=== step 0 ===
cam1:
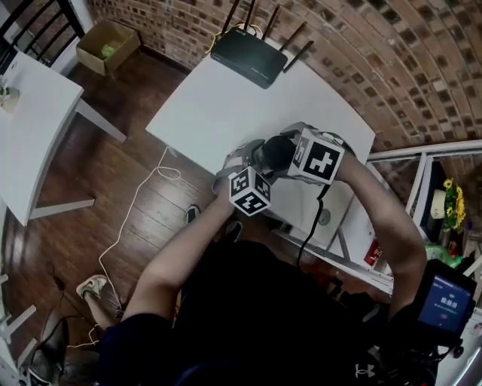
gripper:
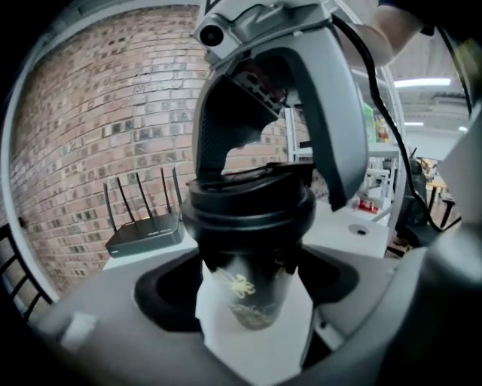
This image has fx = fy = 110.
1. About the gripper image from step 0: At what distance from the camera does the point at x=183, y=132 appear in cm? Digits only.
44.2
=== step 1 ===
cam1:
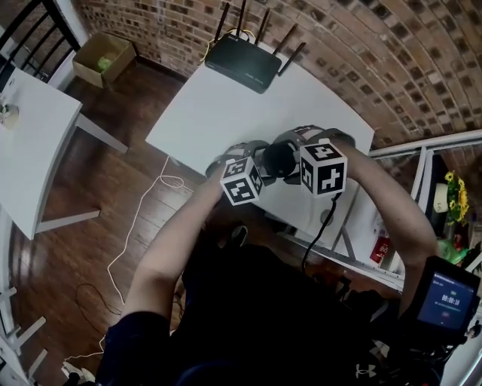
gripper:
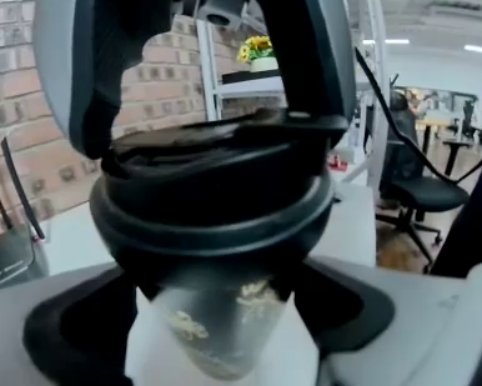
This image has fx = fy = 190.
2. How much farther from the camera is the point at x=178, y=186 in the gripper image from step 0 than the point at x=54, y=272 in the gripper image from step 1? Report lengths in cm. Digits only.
17.0
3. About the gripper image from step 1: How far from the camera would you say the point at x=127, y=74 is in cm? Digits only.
40.2
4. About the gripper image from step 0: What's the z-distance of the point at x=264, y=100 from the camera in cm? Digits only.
10.7
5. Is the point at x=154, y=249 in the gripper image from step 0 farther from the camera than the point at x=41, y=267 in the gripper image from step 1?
Yes
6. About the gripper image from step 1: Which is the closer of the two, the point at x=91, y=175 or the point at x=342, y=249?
point at x=342, y=249
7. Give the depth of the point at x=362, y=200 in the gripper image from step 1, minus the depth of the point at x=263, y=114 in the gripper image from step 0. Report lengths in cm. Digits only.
25.7
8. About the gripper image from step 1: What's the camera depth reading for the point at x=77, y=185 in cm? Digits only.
36.9
